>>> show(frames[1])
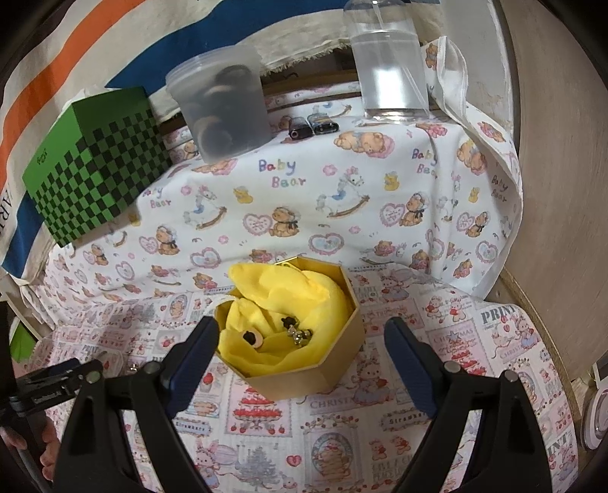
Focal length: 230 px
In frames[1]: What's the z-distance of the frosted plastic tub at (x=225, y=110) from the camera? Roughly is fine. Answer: 17cm.
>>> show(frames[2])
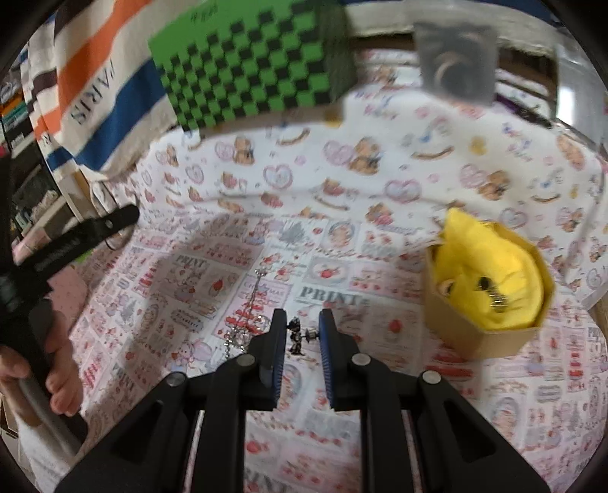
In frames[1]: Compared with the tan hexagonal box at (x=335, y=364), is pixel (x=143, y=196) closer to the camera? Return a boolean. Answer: False
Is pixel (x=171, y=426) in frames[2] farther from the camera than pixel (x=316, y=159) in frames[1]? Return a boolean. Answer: False
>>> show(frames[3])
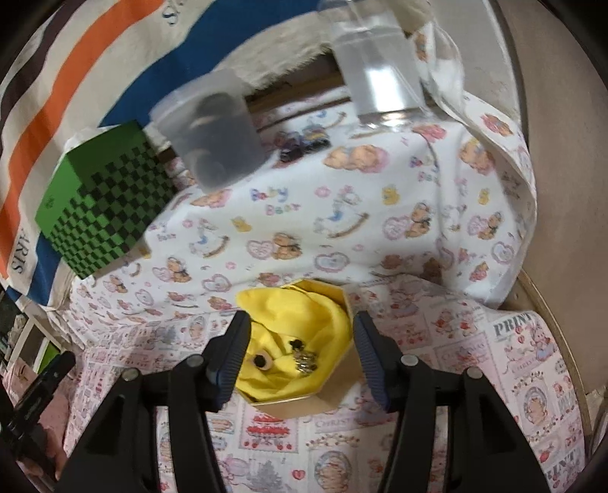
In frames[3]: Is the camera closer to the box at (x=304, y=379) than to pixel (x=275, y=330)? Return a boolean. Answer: True
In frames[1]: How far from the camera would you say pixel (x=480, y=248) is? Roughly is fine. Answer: 24cm.
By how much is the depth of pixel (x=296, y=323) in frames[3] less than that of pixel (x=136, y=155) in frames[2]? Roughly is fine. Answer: 8cm.
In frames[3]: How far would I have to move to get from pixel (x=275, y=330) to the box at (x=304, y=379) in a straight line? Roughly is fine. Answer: 7cm.
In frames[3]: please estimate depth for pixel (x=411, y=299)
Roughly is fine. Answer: 21cm.
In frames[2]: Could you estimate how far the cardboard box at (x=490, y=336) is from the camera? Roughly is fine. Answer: 11cm.
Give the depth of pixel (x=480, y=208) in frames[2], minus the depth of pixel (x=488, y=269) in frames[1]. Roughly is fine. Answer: -6cm.
